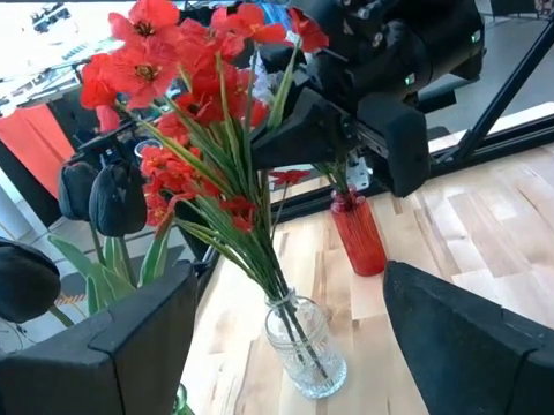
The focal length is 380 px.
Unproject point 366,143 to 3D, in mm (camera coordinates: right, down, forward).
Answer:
(59, -43, 253)

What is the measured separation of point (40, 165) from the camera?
509.6 cm

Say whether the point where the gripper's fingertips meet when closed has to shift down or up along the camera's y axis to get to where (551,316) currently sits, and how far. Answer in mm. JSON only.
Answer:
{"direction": "down", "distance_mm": 90}

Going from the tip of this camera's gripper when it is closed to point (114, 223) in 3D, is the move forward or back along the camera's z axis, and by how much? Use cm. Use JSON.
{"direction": "forward", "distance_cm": 10.7}

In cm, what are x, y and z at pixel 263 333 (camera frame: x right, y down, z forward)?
(-1.9, 17.9, 52.6)

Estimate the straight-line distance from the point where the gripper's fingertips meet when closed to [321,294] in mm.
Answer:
459

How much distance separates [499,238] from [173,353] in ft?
1.752

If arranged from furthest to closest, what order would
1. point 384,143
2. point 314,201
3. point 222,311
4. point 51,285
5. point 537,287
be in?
point 314,201 > point 222,311 > point 537,287 > point 384,143 > point 51,285

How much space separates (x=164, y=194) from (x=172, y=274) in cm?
16.8

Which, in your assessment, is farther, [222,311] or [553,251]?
[222,311]

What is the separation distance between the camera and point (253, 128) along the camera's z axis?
284mm

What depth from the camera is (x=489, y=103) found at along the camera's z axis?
26.05 inches

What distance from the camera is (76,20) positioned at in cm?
468.0

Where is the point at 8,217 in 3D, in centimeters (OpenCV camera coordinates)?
(-387.5, 14.0, 516.2)

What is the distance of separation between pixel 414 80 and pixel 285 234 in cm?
50.2

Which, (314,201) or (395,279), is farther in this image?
(314,201)

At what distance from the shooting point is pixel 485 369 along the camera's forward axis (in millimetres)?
68

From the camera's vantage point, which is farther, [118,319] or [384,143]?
[384,143]

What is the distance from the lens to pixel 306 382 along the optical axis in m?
0.387

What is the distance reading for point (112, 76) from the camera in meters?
0.204

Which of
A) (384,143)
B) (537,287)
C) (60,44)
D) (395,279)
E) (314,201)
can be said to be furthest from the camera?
(60,44)

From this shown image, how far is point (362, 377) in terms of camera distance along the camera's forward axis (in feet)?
1.332

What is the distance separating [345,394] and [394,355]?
6.9 cm

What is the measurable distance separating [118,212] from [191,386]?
1.190 feet

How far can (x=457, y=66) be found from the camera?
296 mm

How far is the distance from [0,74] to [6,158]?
3.692ft

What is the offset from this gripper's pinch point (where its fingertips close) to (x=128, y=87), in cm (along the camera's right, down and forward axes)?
(-8.8, -8.8, 9.7)
